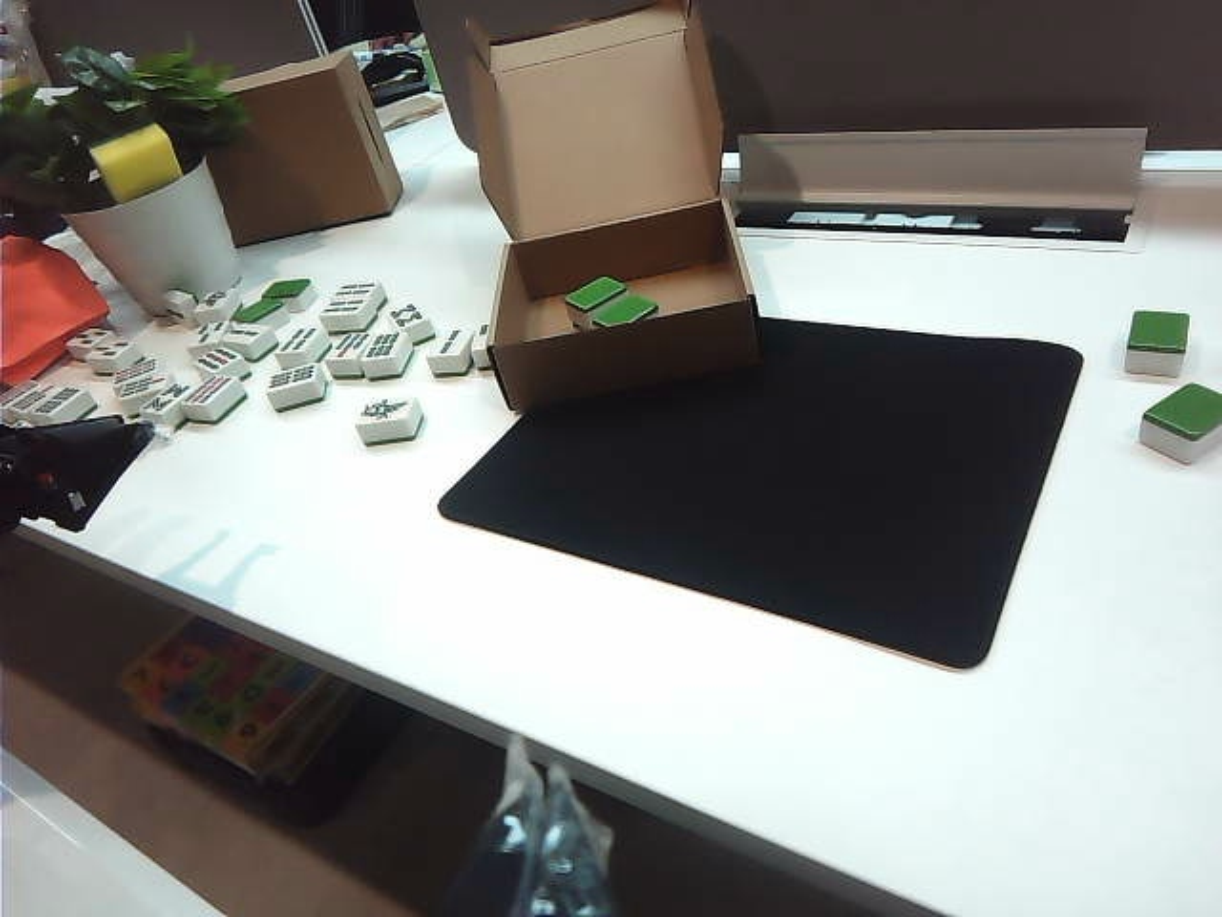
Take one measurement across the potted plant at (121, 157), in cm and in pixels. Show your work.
Actual span ≈ 22.0 cm
Endpoints: (119, 281), (123, 65)
Span in the image = √((123 - 119)² + (281 - 65)²) = 216 px
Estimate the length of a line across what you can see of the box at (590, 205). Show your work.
Actual span ≈ 19.7 cm
Endpoints: (500, 216), (718, 190)
Span in the image = √((718 - 500)² + (216 - 190)²) = 220 px
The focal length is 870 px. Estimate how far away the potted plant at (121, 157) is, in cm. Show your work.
Depth = focal length × actual span / span in the image = 870 × 22.0 / 216 = 88.6 cm
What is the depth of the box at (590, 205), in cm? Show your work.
Depth = focal length × actual span / span in the image = 870 × 19.7 / 220 = 77.9 cm
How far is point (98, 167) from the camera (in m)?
0.866
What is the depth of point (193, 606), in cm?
59.5
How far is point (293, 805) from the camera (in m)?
1.315
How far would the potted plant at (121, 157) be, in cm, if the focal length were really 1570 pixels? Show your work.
Depth = focal length × actual span / span in the image = 1570 × 22.0 / 216 = 159.9 cm
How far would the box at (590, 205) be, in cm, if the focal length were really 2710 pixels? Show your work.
Depth = focal length × actual span / span in the image = 2710 × 19.7 / 220 = 242.7 cm
